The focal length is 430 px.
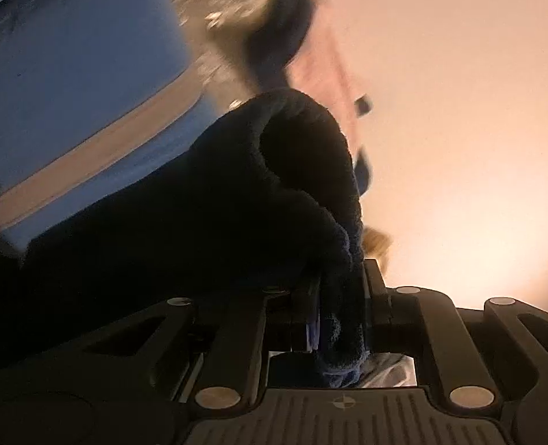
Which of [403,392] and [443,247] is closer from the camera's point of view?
[403,392]

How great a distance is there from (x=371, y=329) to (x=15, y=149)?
439 mm

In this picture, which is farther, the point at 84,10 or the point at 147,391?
the point at 84,10

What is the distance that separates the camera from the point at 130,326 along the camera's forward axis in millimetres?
90

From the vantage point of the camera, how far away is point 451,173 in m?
1.047

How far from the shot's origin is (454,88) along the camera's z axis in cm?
86.6

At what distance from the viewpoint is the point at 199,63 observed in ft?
1.529

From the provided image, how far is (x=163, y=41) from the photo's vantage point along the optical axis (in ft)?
1.370

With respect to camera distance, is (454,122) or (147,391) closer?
(147,391)

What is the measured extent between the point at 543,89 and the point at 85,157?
1.044m

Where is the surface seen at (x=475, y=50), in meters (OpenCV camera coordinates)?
(0.430, -0.370, 0.805)

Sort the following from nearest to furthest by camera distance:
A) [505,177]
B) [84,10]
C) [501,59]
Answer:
[84,10]
[501,59]
[505,177]

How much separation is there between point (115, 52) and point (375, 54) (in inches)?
21.79

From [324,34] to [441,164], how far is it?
59.8 cm

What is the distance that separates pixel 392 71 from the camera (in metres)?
0.814

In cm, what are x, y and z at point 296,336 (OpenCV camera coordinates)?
(0.5, 2.6, 9.8)

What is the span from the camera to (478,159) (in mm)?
1033

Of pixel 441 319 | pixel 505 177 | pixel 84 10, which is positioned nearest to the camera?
pixel 441 319

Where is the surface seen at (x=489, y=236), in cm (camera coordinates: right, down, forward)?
(70.0, 5.7, 128.6)

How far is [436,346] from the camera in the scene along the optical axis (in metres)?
0.074

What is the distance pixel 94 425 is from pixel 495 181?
1242 mm

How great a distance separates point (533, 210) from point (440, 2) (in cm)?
86.3

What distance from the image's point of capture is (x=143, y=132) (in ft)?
1.520
